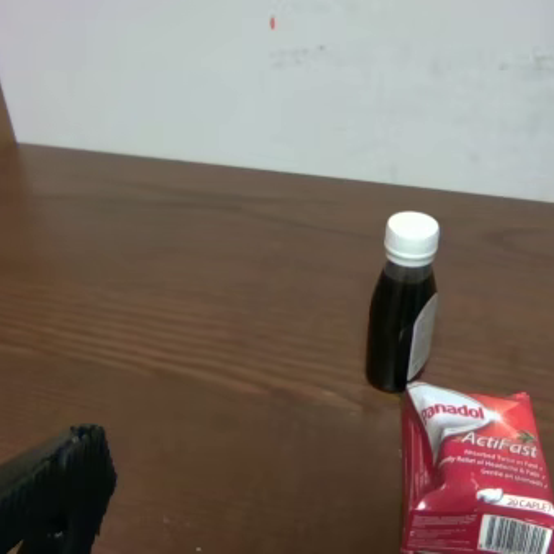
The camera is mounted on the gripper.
[INFO] the packet at (479, 495) side relative to gripper (left/right): right
[INFO] required lateral move for the bottle at (402, 309): right
[INFO] EE vertical move in image to aim at the packet at (479, 495): down
[INFO] sideways alignment to the white cap at (414, 232): right: 35 millimeters
